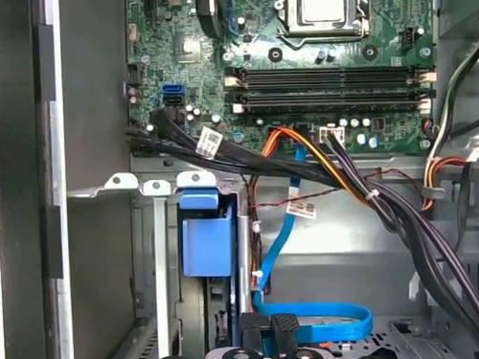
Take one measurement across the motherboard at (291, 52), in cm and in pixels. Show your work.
Real size ~ 24.4 cm
Edge pixels: (127, 52), (432, 52)
Apparent size = 432 - 127 = 305 px
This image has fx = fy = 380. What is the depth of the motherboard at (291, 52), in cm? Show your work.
Distance from the camera = focal length * real size / apparent size = 380 * 24.4 / 305 = 30.4 cm
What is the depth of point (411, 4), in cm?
30.0
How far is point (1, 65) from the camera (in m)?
0.154
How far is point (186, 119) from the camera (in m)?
0.307
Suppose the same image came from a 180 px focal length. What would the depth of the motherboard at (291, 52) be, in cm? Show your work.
Distance from the camera = focal length * real size / apparent size = 180 * 24.4 / 305 = 14.4 cm
